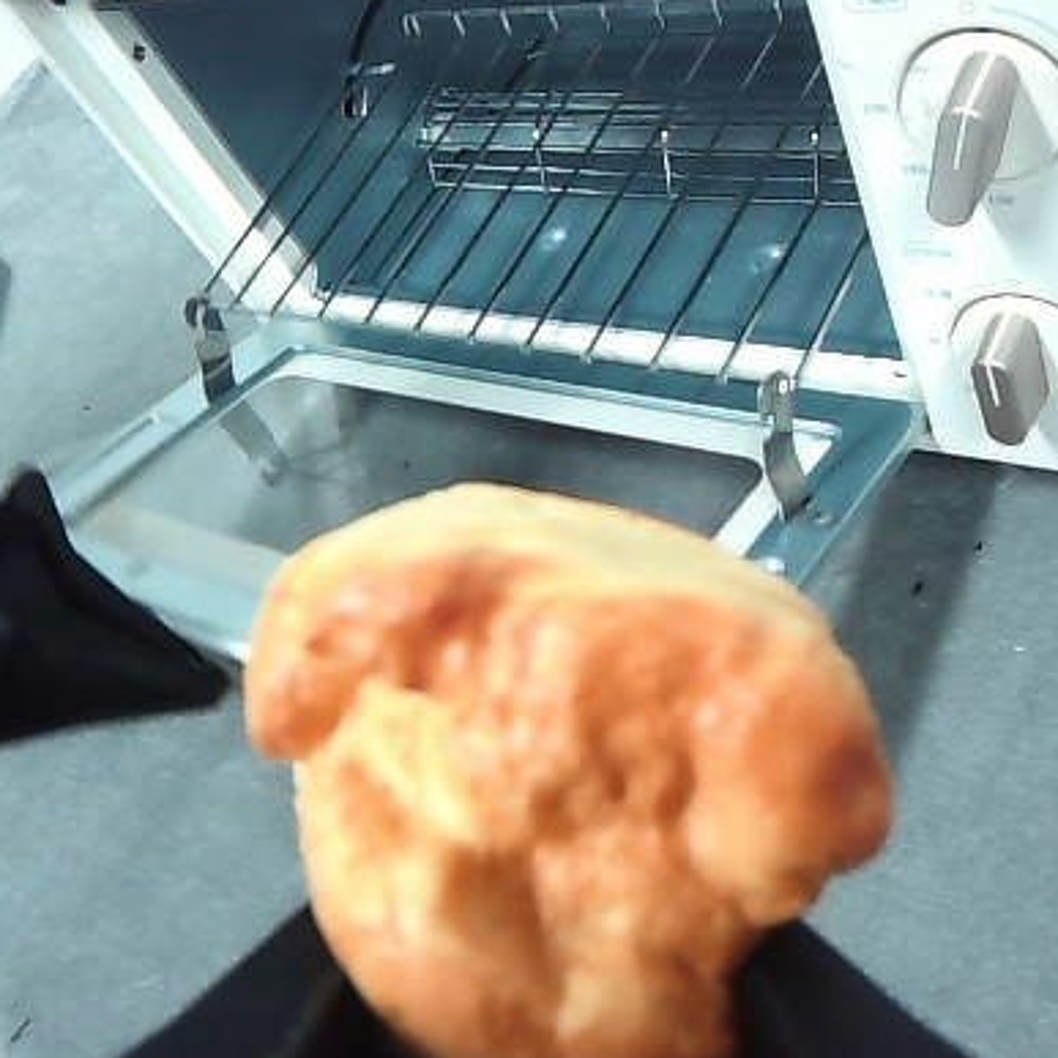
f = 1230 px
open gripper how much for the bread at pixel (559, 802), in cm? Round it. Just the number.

4

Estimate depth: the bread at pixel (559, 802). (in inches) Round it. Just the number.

3

